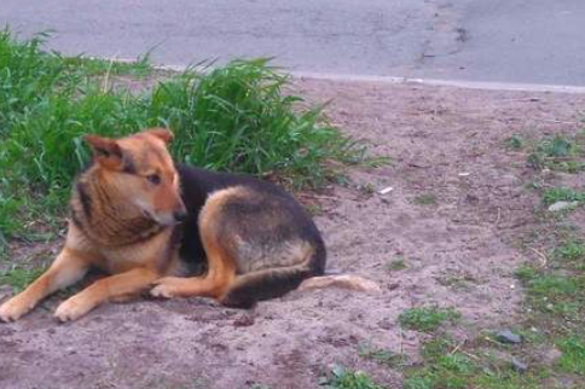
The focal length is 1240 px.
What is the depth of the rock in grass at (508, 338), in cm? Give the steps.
Endpoints: (495, 335), (522, 339)
Physical size: about 10.6 cm
Apparent size = sqrt((522 - 495)^2 + (339 - 335)^2) = 27 px
Depth = focal length * physical size / apparent size = 1240 * 10.6 / 27 = 486.8 cm
